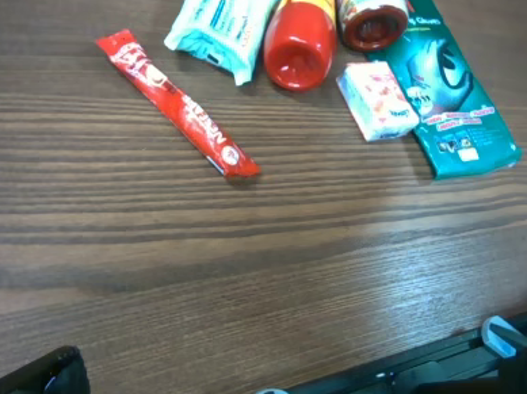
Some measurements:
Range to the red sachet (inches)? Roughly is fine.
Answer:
13
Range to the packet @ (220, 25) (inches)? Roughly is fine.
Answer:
14
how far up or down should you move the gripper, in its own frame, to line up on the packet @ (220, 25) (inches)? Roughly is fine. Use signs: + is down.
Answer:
-2
